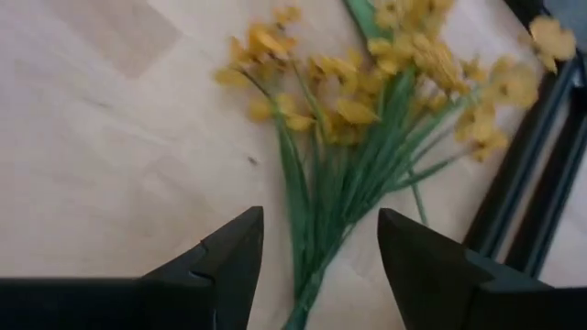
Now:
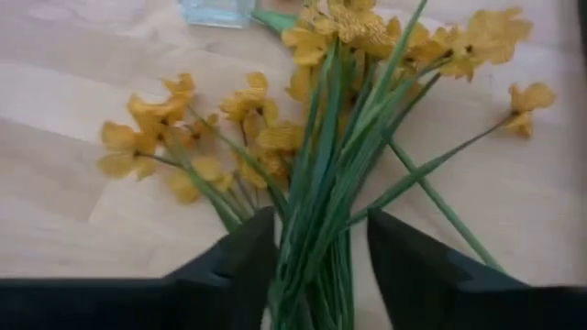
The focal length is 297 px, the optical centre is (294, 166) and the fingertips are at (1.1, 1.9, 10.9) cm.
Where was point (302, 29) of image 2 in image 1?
[385, 42]
